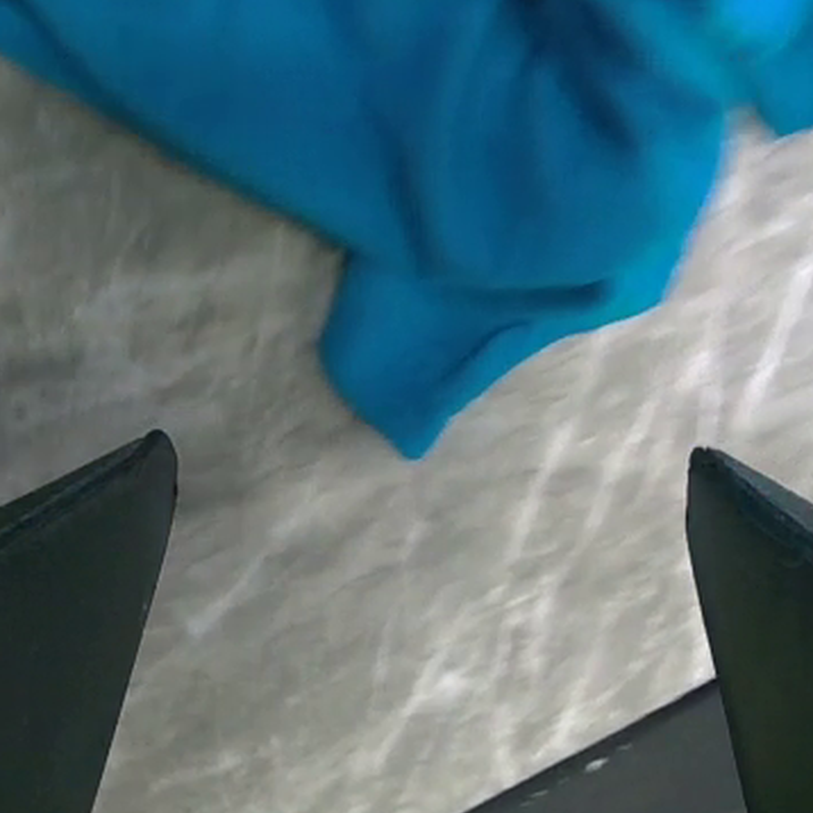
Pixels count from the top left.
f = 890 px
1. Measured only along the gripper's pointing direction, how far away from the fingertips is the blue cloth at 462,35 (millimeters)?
Approximately 47 millimeters.
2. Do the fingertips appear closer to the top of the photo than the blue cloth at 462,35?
No.
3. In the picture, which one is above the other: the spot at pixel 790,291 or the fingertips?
The spot at pixel 790,291.
